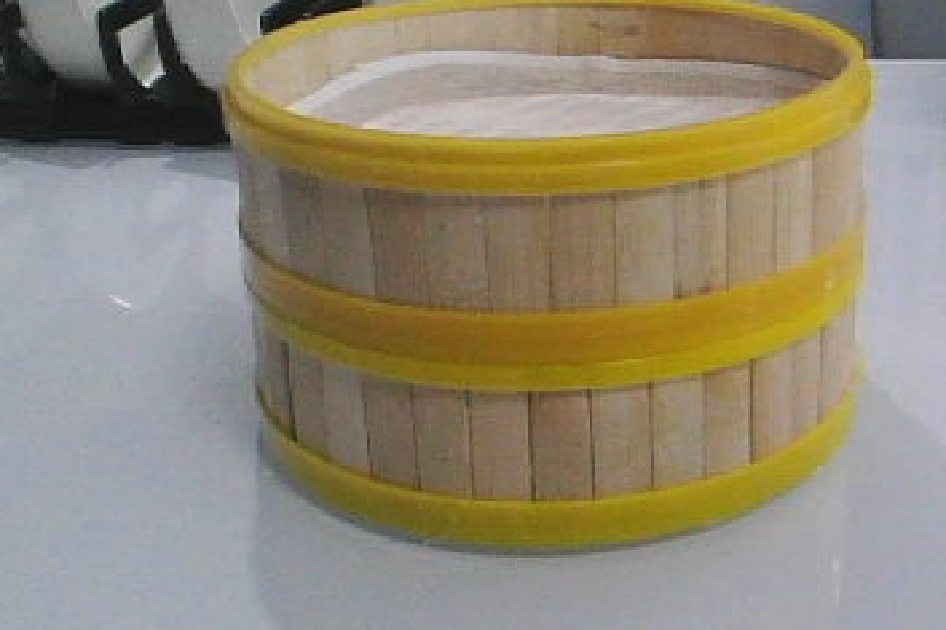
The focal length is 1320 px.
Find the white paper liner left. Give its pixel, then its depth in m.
(464, 89), 0.541 m
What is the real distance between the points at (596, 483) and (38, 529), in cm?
18.2
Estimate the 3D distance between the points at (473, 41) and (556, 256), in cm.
21.0
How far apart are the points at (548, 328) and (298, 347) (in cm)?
8.7
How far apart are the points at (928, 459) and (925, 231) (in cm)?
21.9
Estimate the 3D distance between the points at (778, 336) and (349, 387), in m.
0.13
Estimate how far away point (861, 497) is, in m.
0.43
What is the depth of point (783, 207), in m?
0.39
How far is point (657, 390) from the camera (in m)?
0.39
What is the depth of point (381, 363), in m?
0.39
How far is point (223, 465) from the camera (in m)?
0.46
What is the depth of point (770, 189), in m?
0.39
